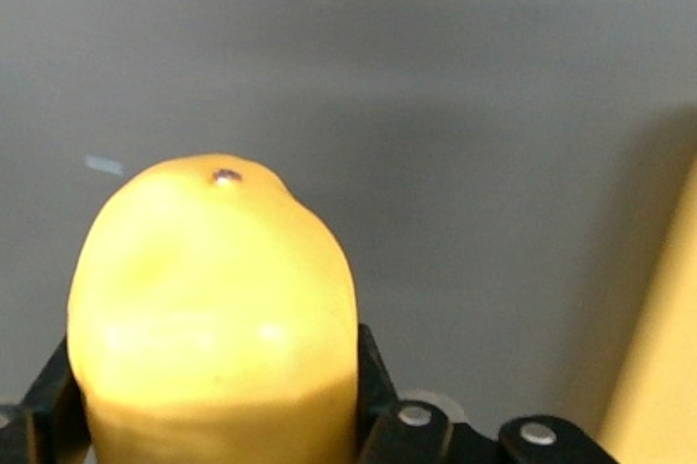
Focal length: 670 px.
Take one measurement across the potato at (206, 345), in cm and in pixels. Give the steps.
Real span ≈ 5.7 cm
Edges: (69, 345), (357, 345)
Span in the image = 357 − 69 = 288 px
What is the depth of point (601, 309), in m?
0.339
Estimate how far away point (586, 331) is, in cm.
34.4
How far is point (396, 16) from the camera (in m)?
0.283
